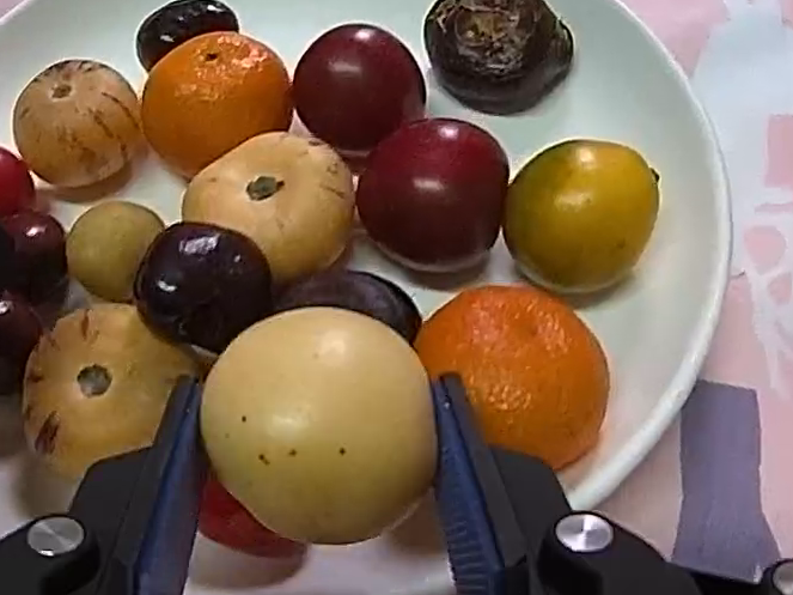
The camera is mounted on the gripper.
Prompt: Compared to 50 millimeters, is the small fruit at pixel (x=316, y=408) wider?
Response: No.

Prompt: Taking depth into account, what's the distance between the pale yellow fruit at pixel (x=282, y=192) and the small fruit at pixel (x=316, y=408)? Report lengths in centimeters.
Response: 9.6 centimeters.

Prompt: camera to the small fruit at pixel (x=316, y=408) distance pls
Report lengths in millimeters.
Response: 97 millimeters.

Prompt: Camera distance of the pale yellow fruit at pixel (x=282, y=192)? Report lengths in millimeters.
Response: 187 millimeters.

